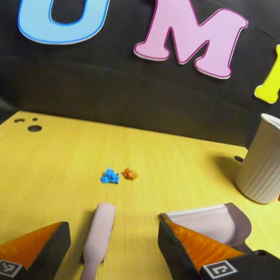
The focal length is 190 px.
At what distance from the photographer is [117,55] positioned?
0.53 meters

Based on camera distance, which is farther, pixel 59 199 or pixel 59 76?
pixel 59 76

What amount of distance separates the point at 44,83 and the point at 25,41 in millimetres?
189

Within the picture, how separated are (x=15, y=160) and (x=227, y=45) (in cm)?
79.7

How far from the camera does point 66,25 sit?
0.43 meters

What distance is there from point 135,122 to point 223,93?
1.196 ft

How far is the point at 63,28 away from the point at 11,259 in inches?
24.24

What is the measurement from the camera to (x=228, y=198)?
0.51 meters

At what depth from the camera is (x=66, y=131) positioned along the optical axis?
24.93 inches

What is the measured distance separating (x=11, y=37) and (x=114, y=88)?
16.62 inches

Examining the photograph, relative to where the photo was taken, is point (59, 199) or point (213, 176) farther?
point (213, 176)

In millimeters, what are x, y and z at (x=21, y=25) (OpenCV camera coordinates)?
(-353, -423, 395)

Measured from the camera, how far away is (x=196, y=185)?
53.4 cm

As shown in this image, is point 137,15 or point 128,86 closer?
point 137,15

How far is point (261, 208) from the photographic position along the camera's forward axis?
0.49 m

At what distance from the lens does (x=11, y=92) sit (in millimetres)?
561

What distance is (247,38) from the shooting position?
1.591 feet

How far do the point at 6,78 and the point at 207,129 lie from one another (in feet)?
2.72

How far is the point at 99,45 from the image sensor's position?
1.648 feet

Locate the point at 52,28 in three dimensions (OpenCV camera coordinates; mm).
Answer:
(-250, -392, 432)

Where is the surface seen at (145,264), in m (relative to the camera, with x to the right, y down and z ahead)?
(0.021, 0.270, 0.283)
